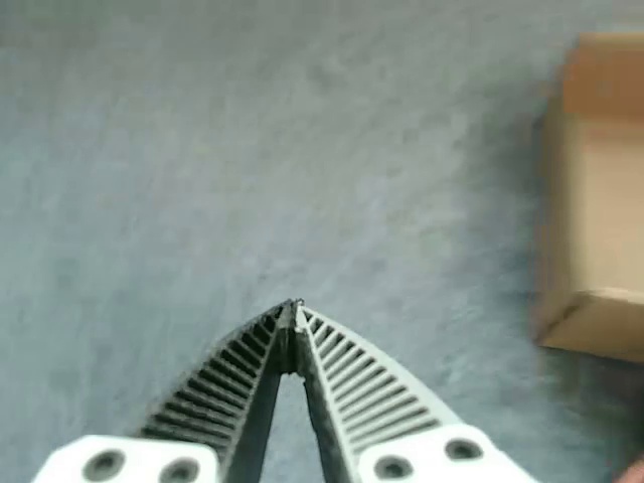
Give the range difference of the point at (541,42) relative to the point at (130,262).
A) 12 cm B) 26 cm C) 6 cm

C

Between the point at (267,328) and the point at (508,93), what's closest to the camera?
A) the point at (508,93) B) the point at (267,328)

B

distance from the point at (267,328) to the point at (36,411)?
A) 30 cm B) 16 cm

B

From the camera, how far is the point at (598,212)?
A) 23 cm B) 34 cm

A

Determine whether the point at (36,411) is positioned at a distance of less than 40 cm from the camera.
A) No B) Yes

B

Camera distance of the point at (599,191)?
A) 15 cm B) 23 cm

B

Checking: how far is the point at (598,212) from the point at (541,42)?
A) 7 cm B) 14 cm

B

Find the real distance, not the image one, between the point at (130,262) and the point at (599,191).
A) 12 cm B) 25 cm

B

